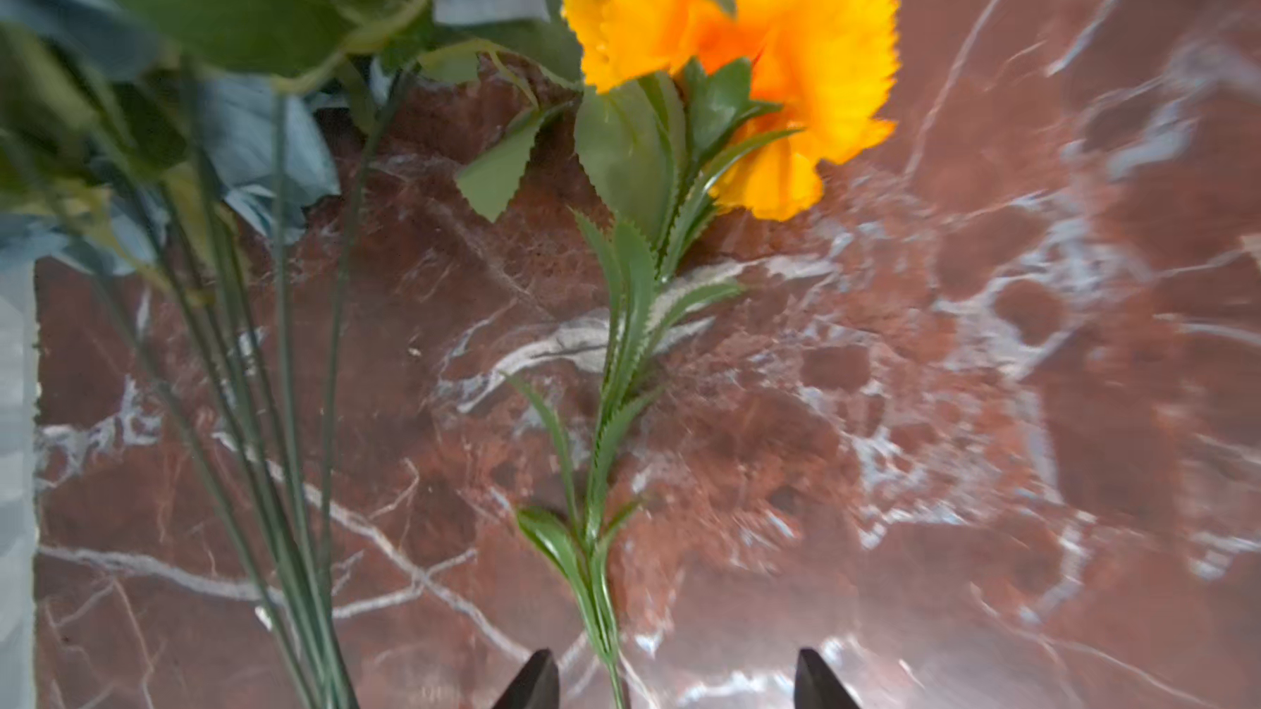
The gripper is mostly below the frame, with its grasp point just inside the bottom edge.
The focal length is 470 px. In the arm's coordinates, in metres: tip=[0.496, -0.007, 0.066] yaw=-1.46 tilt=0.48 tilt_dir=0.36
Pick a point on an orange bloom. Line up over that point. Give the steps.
Orange bloom: at (739, 83)
Where the gripper would land: (693, 582)
Gap right in the picture ≈ 0.014 m
Gap up in the picture ≈ 0.120 m
Picture right, in the arm's axes = (cos(yaw), sin(yaw)) = (cos(-1.46), sin(-1.46)) = (0.111, -0.994)
Picture up, in the arm's axes = (-sin(yaw), cos(yaw)) = (0.994, 0.111)
Move = gap right × picture right + gap up × picture up = 0.014 × (0.111, -0.994) + 0.120 × (0.994, 0.111) = (0.121, -0.001) m
Goal = tip + move = (0.496, -0.007) + (0.121, -0.001) = (0.617, -0.008) m
Length of the move = √(0.121² + (-0.001)²) = 0.121 m
Lined up to begin with (within 0.02 m)? 0.121 ≥ 0.02, so no
